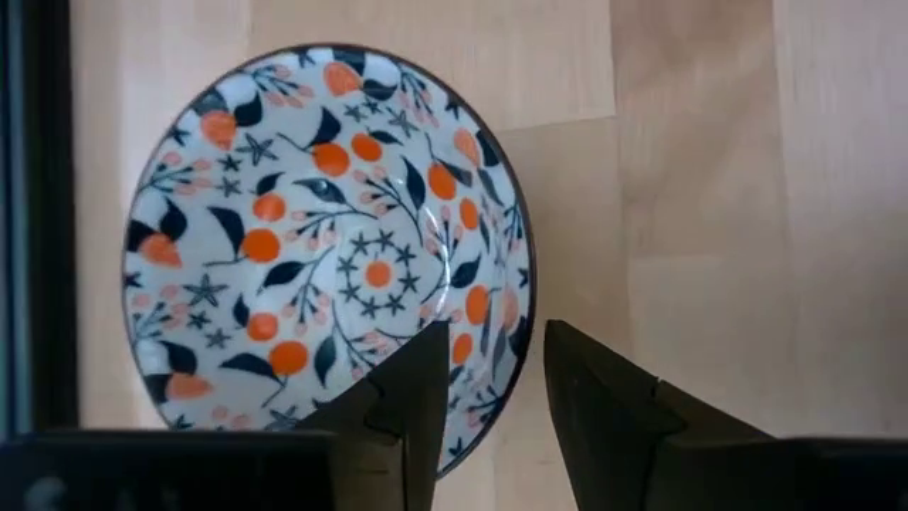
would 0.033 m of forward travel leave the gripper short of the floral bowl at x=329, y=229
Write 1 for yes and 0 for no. 1
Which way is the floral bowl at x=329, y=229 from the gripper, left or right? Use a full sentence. For alignment with the floral bowl at x=329, y=229, the direction of travel is left.
